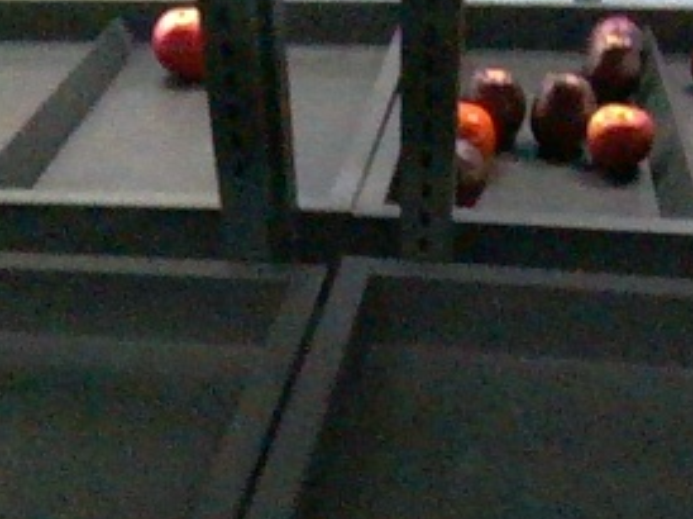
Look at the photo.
(1) The spot at pixel (266, 24) and the spot at pixel (269, 426): which of them is farther from the lens?
Solution: the spot at pixel (266, 24)
(2) The spot at pixel (421, 148) and the spot at pixel (600, 173): which of them is farther from the lens?
Solution: the spot at pixel (600, 173)
(3) The spot at pixel (330, 408) and the spot at pixel (261, 211): which of them is farther from the lens?
Solution: the spot at pixel (261, 211)
(4) Work out how far the spot at pixel (319, 398) is from the dark upright post @ (241, 1).
Solution: roughly 30.9 centimetres
(5) I need to know: is the dark upright post @ (241, 1) over 40 centimetres from the camera? (yes/no)
Solution: Yes.
(6) is the spot at pixel (319, 398) further away than 100 centimetres from cam
(yes/no)
Solution: No.
(7) Compute the norm of the vector from the spot at pixel (261, 211) to the spot at pixel (600, 173).
Solution: Close to 53.2 centimetres.
(8) How much distance lies between the spot at pixel (266, 24) and the spot at pixel (330, 408), point to point?
Solution: It's about 31.1 centimetres.
